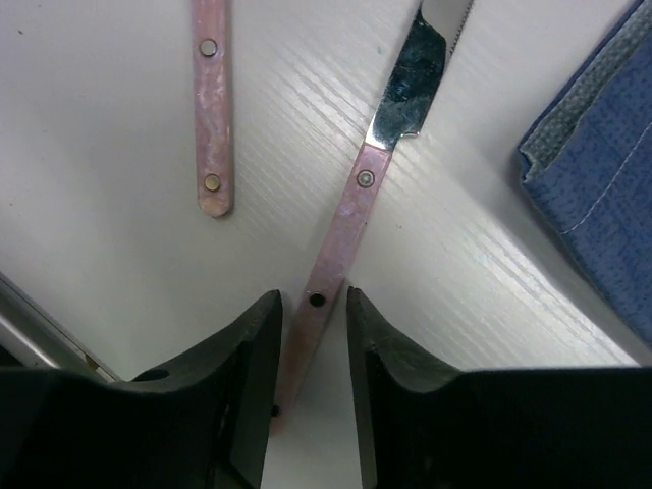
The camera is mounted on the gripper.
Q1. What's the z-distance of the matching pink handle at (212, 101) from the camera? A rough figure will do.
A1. About 15cm.

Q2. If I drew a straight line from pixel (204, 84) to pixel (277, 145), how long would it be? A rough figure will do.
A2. About 3cm.

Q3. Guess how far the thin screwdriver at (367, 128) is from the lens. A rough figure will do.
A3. Not in frame.

